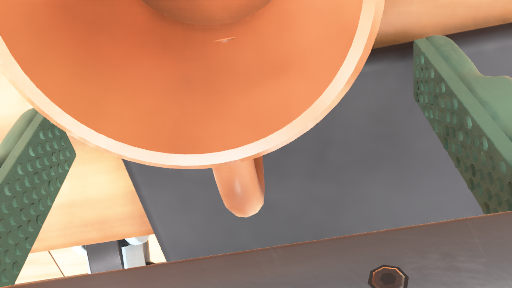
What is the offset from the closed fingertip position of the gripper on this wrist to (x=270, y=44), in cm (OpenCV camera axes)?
(1.1, -1.5, -1.3)

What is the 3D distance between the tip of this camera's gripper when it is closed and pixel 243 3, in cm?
3.6

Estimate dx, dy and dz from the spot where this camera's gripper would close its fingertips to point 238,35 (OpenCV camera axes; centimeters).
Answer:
(0.1, -2.1, 0.4)

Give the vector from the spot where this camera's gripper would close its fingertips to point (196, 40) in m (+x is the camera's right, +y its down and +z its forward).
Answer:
(-0.012, -0.020, 0.004)

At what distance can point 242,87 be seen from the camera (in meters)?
0.13

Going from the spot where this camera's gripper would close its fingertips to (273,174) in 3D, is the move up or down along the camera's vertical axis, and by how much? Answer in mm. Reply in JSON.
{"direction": "down", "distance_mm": 26}

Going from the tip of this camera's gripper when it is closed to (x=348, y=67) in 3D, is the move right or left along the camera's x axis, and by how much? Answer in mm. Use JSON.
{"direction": "right", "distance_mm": 25}

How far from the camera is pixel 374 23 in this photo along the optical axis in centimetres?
9.0

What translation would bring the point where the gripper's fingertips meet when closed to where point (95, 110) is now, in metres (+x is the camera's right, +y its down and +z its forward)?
(-0.029, 0.006, -0.044)

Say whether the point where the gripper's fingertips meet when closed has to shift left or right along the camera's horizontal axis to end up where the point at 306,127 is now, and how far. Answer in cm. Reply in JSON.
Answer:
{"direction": "right", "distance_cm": 1.8}

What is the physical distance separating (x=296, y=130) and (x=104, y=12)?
0.231ft

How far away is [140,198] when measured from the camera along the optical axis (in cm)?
20.4

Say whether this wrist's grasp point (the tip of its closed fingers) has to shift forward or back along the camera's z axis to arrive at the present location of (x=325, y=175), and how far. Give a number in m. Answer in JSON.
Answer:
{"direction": "forward", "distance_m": 0.046}

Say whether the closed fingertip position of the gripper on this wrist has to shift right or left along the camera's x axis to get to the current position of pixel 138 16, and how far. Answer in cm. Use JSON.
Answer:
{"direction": "left", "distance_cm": 3.0}

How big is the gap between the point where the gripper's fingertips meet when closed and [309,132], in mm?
44

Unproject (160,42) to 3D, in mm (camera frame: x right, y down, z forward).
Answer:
(-29, -31, 148)

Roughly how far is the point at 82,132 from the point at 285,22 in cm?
6.8

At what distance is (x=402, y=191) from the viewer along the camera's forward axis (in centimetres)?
20.4

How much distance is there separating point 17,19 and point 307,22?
0.223 feet

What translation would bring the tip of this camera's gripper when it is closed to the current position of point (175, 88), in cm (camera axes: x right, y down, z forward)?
(-1.5, -0.1, -2.2)
